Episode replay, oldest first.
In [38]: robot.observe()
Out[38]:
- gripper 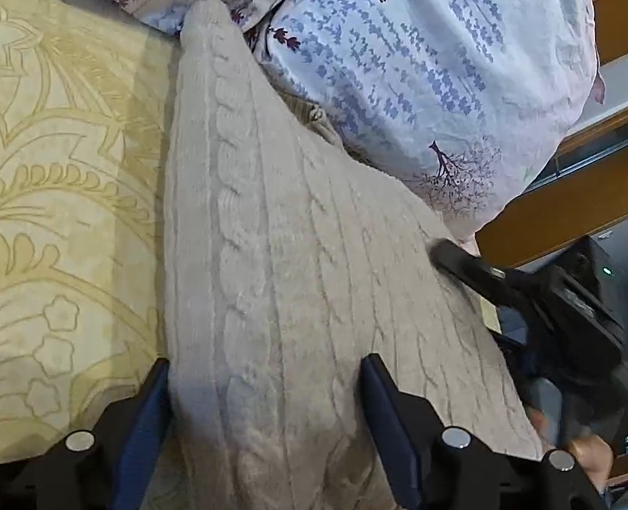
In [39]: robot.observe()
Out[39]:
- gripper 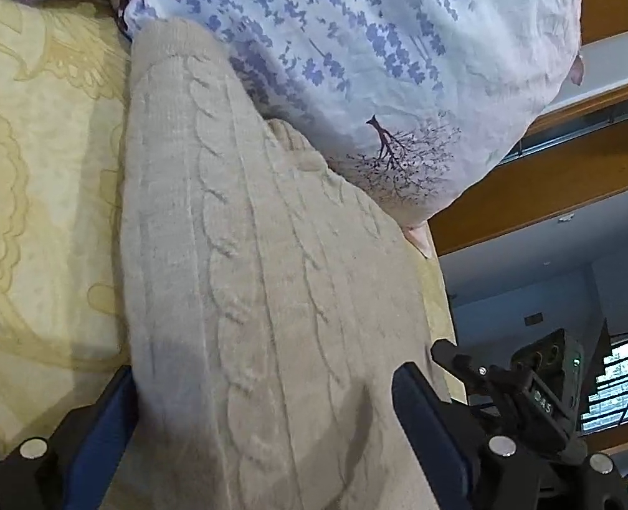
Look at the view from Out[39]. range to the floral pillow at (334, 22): 0.173 metres
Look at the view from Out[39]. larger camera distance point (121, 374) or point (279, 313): Point (279, 313)
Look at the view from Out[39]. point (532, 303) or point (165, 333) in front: Point (165, 333)
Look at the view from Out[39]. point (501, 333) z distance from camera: 4.373 metres
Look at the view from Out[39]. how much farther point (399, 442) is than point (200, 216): 0.051 metres
